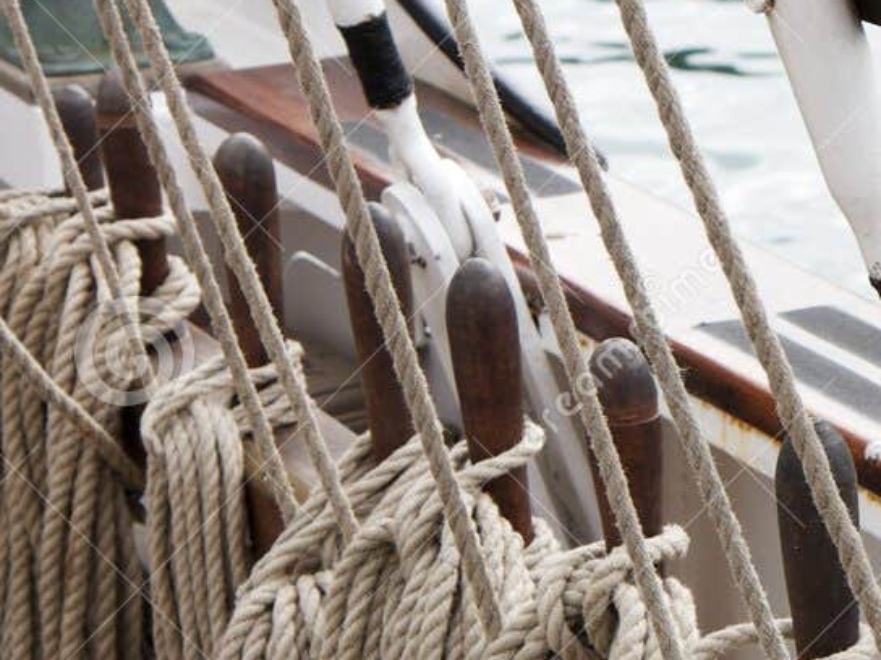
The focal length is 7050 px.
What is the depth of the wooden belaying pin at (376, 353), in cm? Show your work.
Edges: (374, 209), (406, 443)
True size ≈ 13.8 cm
Size in the image = √((406 − 374)² + (443 − 209)²) = 236 px
Depth = focal length × true size ÷ size in the image = 7050 × 13.8 ÷ 236 = 412.2 cm
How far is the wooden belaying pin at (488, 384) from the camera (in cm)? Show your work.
Edges: (483, 262), (513, 529)
True size ≈ 15.3 cm
Size in the image = √((513 − 483)² + (529 − 262)²) = 269 px
Depth = focal length × true size ÷ size in the image = 7050 × 15.3 ÷ 269 = 401.0 cm
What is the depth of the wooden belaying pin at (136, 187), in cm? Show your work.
Edges: (110, 79), (157, 290)
True size ≈ 13.9 cm
Size in the image = √((157 − 110)² + (290 − 79)²) = 216 px
Depth = focal length × true size ÷ size in the image = 7050 × 13.9 ÷ 216 = 453.7 cm
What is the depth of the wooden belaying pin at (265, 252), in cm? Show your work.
Edges: (238, 136), (273, 545)
True size ≈ 24.9 cm
Size in the image = √((273 − 238)² + (545 − 136)²) = 410 px
Depth = focal length × true size ÷ size in the image = 7050 × 24.9 ÷ 410 = 428.2 cm
